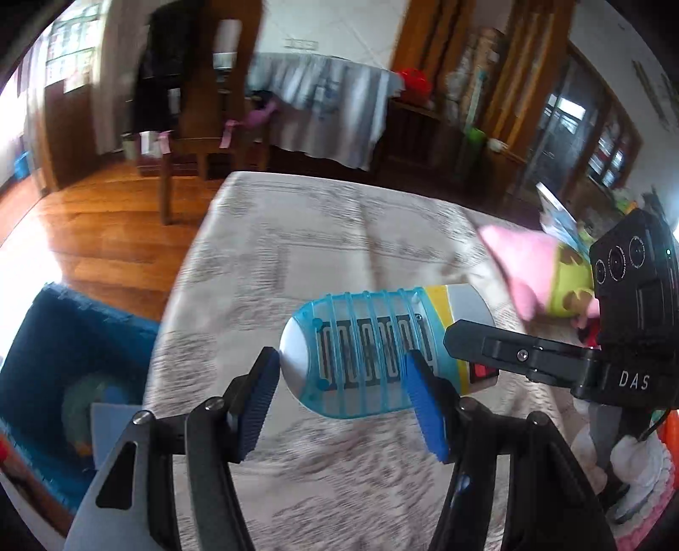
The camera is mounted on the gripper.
the point at (212, 318) observed depth: 9.1 inches
the point at (318, 374)-the point at (368, 84) closer to camera: the point at (318, 374)
camera range to the point at (460, 102): 62.3 inches
further back: the point at (252, 129) or the point at (320, 501): the point at (252, 129)
